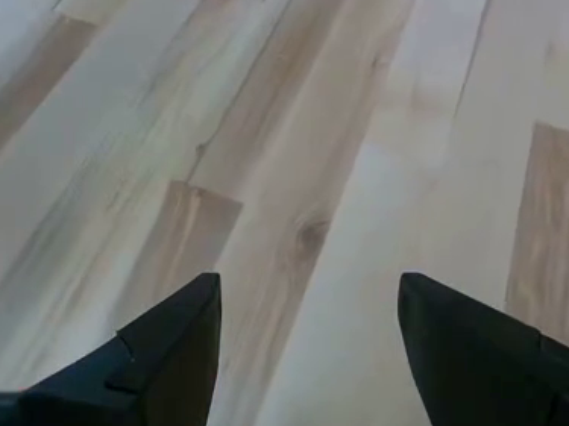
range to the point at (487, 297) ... 231 millimetres
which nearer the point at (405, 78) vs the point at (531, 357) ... The point at (531, 357)
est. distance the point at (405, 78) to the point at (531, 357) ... 249 millimetres
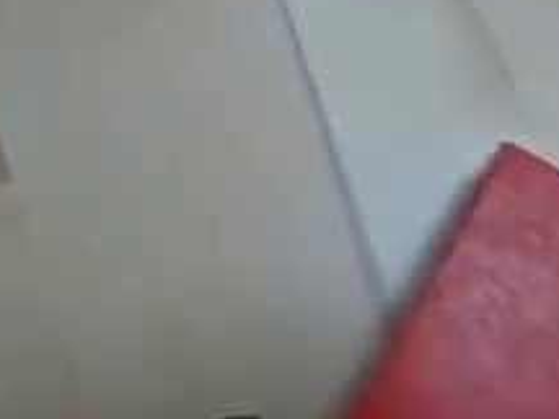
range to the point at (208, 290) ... 118 millimetres
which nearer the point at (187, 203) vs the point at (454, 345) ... The point at (454, 345)
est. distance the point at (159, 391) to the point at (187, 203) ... 26 millimetres
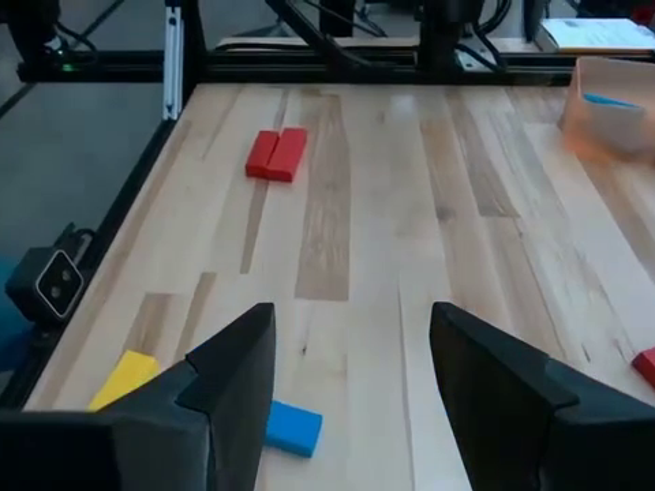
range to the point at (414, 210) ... 461 millimetres
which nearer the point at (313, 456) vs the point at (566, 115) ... The point at (313, 456)
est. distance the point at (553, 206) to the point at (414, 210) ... 144 millimetres
